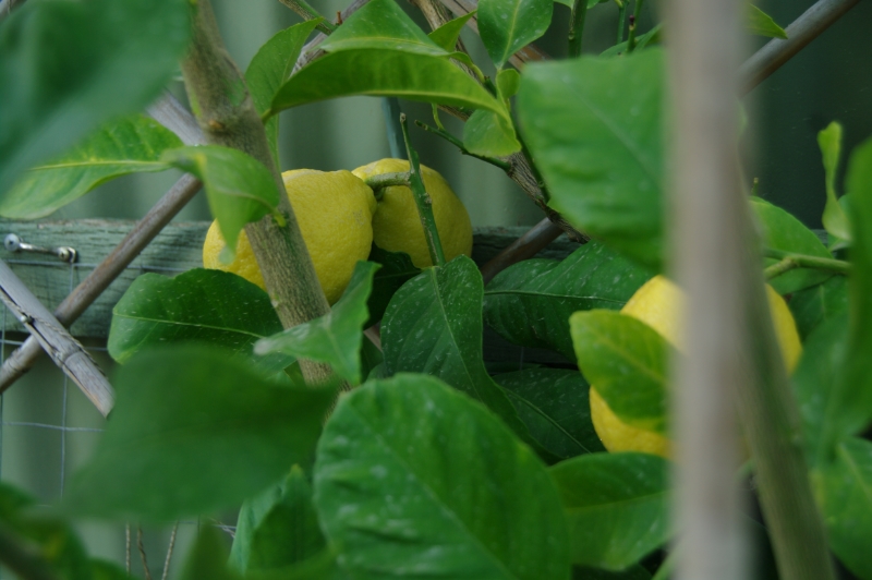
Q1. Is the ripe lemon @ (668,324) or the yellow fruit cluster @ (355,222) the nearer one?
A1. ripe lemon

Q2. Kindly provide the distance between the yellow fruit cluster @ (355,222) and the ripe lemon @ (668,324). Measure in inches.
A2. 7.8

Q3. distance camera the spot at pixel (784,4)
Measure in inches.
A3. 24.5

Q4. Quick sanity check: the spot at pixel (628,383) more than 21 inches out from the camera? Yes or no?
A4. No

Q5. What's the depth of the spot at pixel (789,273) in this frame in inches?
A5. 13.6

